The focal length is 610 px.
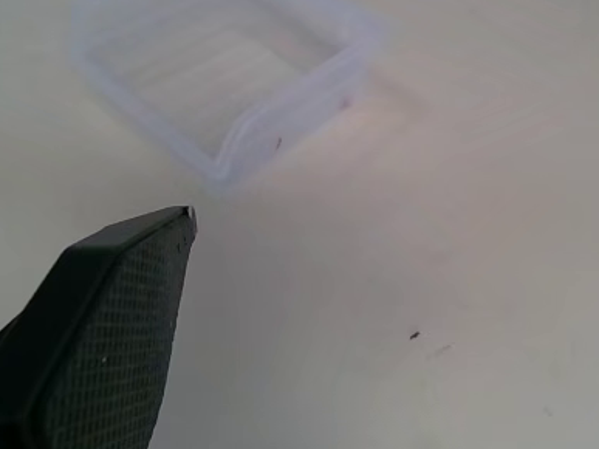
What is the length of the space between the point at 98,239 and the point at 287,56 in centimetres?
24.8

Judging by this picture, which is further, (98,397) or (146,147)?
(146,147)

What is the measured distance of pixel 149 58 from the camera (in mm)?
299

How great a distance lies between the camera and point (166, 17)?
1.052 feet

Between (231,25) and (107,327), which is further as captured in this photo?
(231,25)

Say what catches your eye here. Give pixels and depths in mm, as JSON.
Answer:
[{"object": "box", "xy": [220, 51], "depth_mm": 310}]

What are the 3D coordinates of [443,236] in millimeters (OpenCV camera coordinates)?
(60, 5, 255)

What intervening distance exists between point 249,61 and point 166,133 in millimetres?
68

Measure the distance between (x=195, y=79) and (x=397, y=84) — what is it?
10.2 cm

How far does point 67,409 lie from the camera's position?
0.07m

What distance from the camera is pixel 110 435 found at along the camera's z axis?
74mm

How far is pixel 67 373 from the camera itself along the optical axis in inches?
2.53

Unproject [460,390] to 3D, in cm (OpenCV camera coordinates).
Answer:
(5.5, 5.6, 21.0)

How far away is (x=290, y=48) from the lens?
1.046 ft

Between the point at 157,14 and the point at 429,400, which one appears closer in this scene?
the point at 429,400

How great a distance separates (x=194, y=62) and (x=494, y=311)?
18.3 centimetres

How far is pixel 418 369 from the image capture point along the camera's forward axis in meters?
0.21

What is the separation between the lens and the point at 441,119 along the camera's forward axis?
0.30 meters
